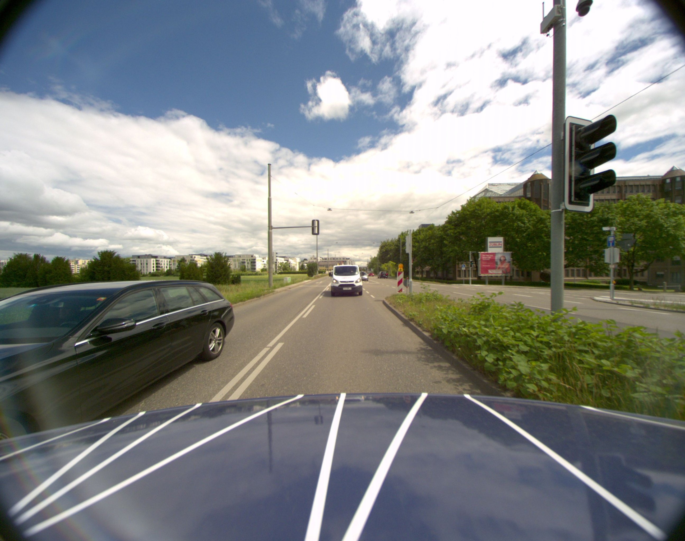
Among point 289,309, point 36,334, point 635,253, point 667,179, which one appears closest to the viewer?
point 36,334

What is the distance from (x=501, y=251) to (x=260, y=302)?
33252 millimetres

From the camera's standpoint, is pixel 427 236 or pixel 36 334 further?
pixel 427 236

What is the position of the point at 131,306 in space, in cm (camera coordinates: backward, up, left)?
(-298, -42, 263)

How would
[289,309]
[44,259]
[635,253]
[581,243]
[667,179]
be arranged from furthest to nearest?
[667,179]
[44,259]
[635,253]
[581,243]
[289,309]

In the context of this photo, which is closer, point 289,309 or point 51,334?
point 51,334

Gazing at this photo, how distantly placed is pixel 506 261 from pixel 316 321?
34.2m

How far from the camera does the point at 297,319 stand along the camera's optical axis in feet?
27.9

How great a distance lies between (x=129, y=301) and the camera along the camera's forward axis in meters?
3.02

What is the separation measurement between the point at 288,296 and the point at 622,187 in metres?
78.4

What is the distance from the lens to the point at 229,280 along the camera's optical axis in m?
33.4

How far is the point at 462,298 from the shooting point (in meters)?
14.2

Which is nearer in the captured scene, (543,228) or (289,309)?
(289,309)

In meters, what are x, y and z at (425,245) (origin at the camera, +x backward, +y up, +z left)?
(-46.85, 5.46, -15.92)

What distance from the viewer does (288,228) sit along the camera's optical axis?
20.7 m

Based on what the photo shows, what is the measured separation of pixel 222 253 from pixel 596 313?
118ft

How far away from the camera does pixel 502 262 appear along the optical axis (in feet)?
108

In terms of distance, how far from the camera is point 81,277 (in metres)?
32.9

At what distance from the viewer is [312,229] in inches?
836

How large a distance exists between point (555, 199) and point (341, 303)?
31.7 feet

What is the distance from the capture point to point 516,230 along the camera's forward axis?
37049 mm

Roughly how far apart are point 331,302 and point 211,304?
327 inches

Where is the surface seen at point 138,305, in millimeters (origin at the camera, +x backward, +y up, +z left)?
(-3067, -409, 2617)
